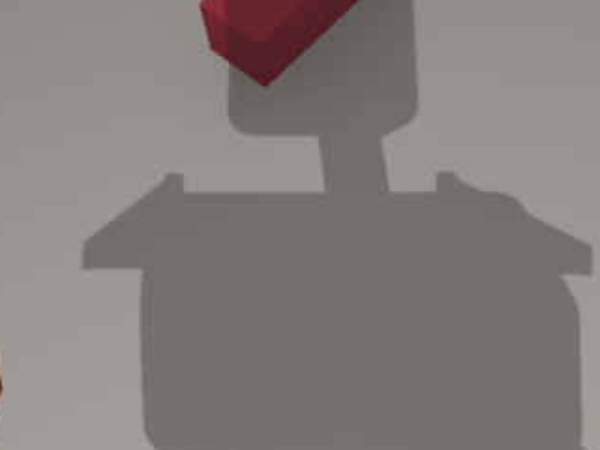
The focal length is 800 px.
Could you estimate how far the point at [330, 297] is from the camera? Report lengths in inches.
11

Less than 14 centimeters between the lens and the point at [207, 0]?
No.

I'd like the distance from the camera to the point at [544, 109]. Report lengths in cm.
31

